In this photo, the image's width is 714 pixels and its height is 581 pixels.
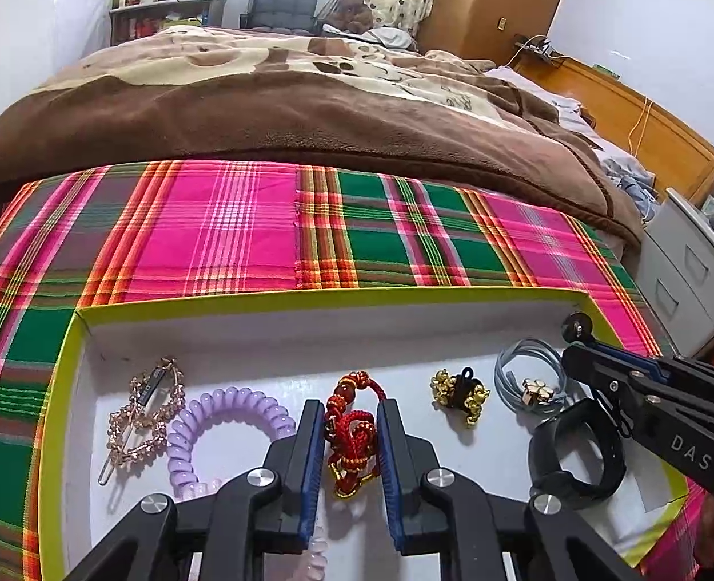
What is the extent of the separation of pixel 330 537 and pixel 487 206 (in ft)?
0.973

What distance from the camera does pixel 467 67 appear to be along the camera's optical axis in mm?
1238

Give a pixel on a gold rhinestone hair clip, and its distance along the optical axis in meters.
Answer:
[143,417], 0.114 meters

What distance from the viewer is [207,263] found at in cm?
18.4

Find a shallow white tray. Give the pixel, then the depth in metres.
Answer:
(66, 376), 0.094 metres

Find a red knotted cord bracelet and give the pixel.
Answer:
(352,445)

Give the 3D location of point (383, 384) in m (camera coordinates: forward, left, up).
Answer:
(0.153, -0.012, -0.042)

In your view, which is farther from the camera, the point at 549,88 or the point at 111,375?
the point at 549,88

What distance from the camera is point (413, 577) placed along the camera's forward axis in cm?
9.6

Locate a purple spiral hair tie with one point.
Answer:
(226, 422)

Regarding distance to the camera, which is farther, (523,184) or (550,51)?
(550,51)

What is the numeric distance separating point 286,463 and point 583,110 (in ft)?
6.328

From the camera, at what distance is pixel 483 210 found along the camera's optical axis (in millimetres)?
299

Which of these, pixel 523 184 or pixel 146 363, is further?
pixel 523 184

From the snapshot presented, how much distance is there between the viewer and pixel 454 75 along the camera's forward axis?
1073 millimetres

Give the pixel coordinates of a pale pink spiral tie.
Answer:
(300,577)

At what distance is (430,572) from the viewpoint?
0.098 m

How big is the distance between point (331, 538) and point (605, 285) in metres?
0.317

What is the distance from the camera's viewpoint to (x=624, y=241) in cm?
75.7

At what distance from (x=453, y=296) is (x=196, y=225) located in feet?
0.518

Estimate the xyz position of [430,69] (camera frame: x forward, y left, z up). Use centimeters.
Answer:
(107.0, -26.2, 80.2)

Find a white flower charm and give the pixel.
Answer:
[529, 385]

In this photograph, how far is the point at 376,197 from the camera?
266mm
